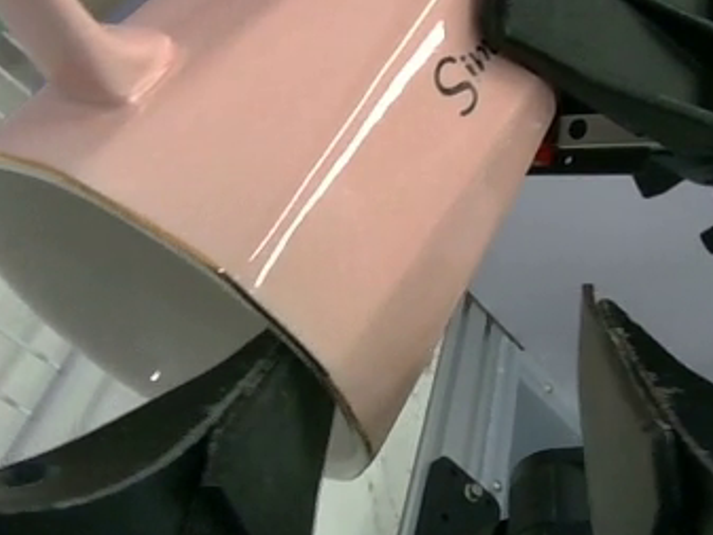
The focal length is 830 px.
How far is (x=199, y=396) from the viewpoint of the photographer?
0.106 meters

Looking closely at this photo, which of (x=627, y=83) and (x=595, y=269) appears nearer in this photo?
(x=627, y=83)

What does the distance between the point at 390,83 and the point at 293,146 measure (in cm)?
2.0

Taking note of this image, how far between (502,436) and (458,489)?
109 mm

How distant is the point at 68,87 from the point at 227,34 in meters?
0.023

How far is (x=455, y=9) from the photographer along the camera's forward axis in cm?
13.8

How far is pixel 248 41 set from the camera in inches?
4.93

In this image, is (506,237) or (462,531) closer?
(462,531)

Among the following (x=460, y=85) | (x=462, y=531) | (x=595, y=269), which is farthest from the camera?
(x=595, y=269)

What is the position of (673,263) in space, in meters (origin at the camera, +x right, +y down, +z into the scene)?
(0.283, -0.003, 0.706)

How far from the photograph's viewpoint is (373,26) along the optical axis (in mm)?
131

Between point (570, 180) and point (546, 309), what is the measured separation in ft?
0.456

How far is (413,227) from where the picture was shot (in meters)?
0.130

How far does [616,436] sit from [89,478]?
0.064m

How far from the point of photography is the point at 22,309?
0.453 metres

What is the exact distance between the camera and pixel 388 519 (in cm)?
56.3

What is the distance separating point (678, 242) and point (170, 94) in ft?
2.134

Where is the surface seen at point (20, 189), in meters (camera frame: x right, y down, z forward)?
(-0.054, -0.013, 0.145)

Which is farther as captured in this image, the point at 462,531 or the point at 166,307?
the point at 462,531

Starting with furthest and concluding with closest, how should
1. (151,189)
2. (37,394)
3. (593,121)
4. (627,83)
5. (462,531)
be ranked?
(462,531) > (37,394) > (593,121) > (627,83) > (151,189)

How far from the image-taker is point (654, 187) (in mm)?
325

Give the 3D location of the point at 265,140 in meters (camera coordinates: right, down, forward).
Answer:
(-0.012, -0.018, 0.120)

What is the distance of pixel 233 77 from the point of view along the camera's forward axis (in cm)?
12.2
